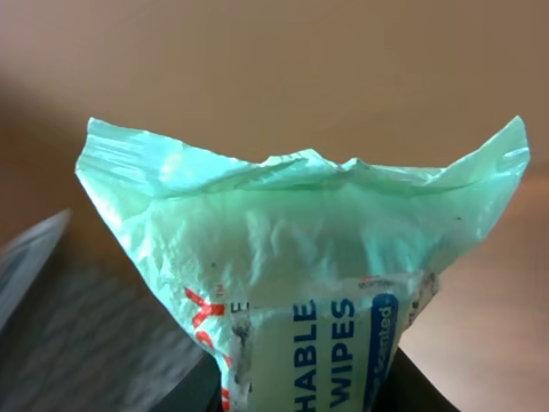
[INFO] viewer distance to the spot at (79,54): 45 cm.
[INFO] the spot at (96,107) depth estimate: 54 cm.
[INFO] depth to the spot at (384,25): 27 cm.
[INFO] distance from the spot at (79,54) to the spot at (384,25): 36 cm.
